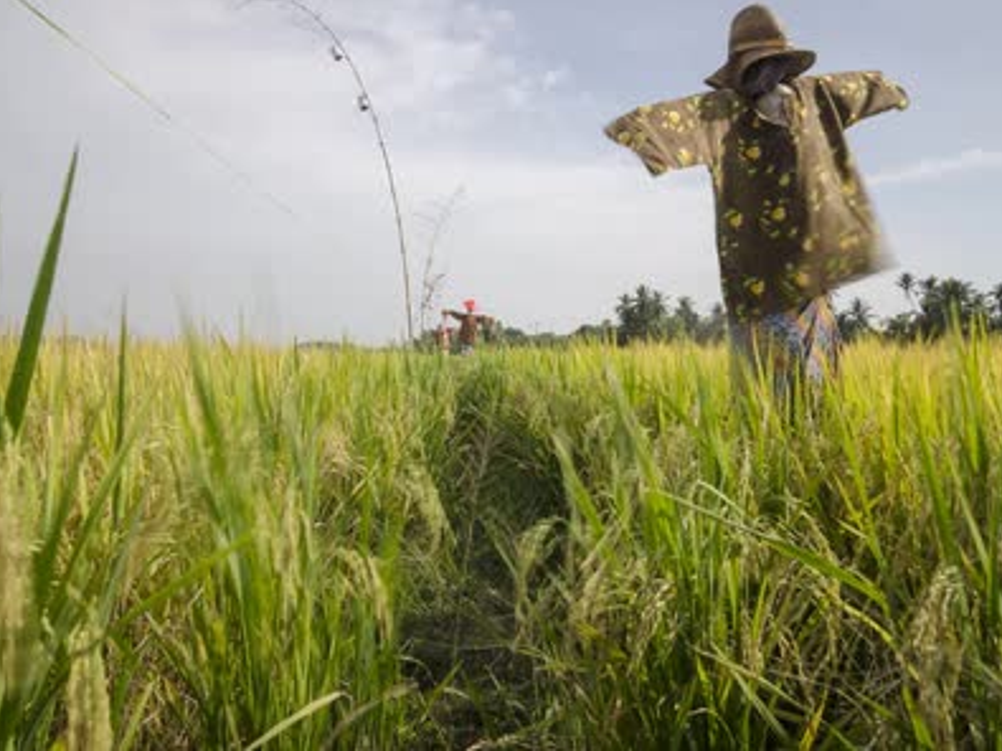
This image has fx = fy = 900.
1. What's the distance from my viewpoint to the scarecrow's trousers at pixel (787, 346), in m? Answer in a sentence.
In this image, the depth of the scarecrow's trousers at pixel (787, 346) is roughly 2.77 m.
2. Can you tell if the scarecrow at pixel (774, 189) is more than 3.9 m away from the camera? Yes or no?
No.
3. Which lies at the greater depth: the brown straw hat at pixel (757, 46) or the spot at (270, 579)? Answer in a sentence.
Between the spot at (270, 579) and the brown straw hat at pixel (757, 46), the one that lies farther from the camera is the brown straw hat at pixel (757, 46).
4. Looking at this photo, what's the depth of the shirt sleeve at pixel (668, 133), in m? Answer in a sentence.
The camera sees the shirt sleeve at pixel (668, 133) at a depth of 2.93 m.
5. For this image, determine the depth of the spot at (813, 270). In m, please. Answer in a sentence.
The range from the camera to the spot at (813, 270) is 2.79 m.
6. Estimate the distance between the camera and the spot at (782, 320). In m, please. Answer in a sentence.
Seen from the camera, the spot at (782, 320) lies at a depth of 2.83 m.
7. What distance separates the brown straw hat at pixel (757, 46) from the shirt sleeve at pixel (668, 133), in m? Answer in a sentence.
The brown straw hat at pixel (757, 46) and the shirt sleeve at pixel (668, 133) are 0.37 m apart.
